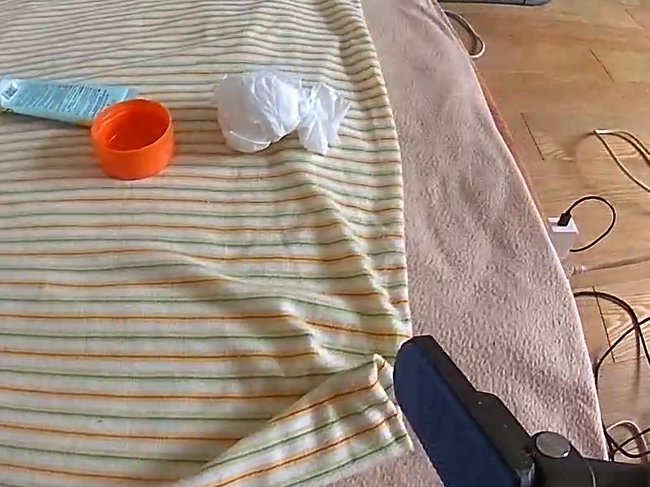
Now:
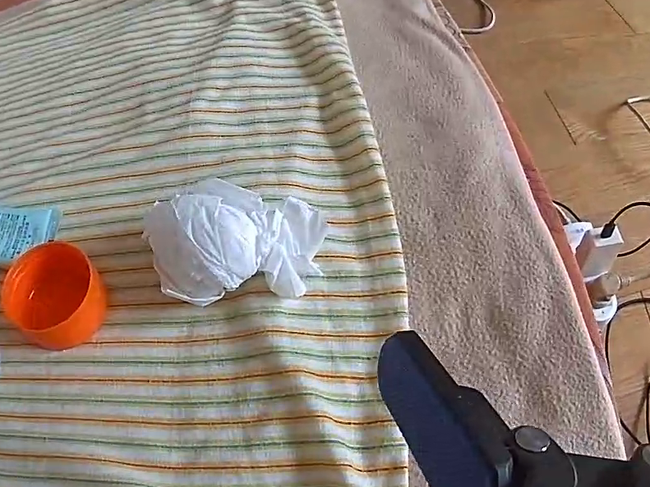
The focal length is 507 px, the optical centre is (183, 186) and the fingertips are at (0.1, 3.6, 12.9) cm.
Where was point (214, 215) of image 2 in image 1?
[271, 81]
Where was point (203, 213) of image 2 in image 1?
[263, 80]
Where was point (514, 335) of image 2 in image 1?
[480, 201]
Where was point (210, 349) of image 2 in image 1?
[255, 183]
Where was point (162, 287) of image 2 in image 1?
[223, 133]
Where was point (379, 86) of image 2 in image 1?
[384, 43]
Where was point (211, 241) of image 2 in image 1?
[268, 96]
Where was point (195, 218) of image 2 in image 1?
[257, 82]
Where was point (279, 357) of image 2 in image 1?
[310, 187]
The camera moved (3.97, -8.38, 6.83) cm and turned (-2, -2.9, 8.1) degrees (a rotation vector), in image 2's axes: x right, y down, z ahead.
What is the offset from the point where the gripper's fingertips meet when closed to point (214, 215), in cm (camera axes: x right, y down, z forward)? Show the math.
Same point in image 1: (271, 81)
Lens distortion: small
Without the rotation = (271, 81) rotated by (2, 2.9, -8.1) degrees = (281, 48)
Shift in y = 48 − 215 = -167 px
Pixels from centre = 48 − 186 = -138 px
Depth = (focal length × move down − pixels from centre × move ahead) ÷ shift = (507 × (-8.38) − (-138) × 6.83) ÷ (-167) = (-4248.66 − (-942.54)) ÷ (-167) = -3306.12 ÷ (-167) = 19.8 cm
Right of the camera = (x − centre x) × depth ÷ focal length = (214 − 183) × 19.8 ÷ 507 = 1.2 cm
Down from the camera = (y − centre y) × depth ÷ focal length = (215 − 186) × 19.8 ÷ 507 = 1.1 cm
From the fingertips = (right, down, depth) − fingertips = (1.2, 1.1, 19.8) − (0.1, 3.6, 12.9) = (1.1, -2.5, 6.9) cm
Between the fingers? no
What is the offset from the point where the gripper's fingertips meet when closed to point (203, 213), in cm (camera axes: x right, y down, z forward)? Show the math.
Same point in image 1: (263, 80)
Lens distortion: small
Without the rotation = (263, 80) rotated by (2, 2.9, -8.1) degrees = (273, 48)
Shift in y = 48 − 213 = -165 px
Pixels from centre = 48 − 186 = -138 px
Depth = (focal length × move down − pixels from centre × move ahead) ÷ shift = (507 × (-8.38) − (-138) × 6.83) ÷ (-165) = (-4248.66 − (-942.54)) ÷ (-165) = -3306.12 ÷ (-165) = 20.0 cm
Right of the camera = (x − centre x) × depth ÷ focal length = (203 − 183) × 20.0 ÷ 507 = 0.8 cm
Down from the camera = (y − centre y) × depth ÷ focal length = (213 − 186) × 20.0 ÷ 507 = 1.1 cm
From the fingertips = (right, down, depth) − fingertips = (0.8, 1.1, 20.0) − (0.1, 3.6, 12.9) = (0.7, -2.5, 7.1) cm
Between the fingers? no
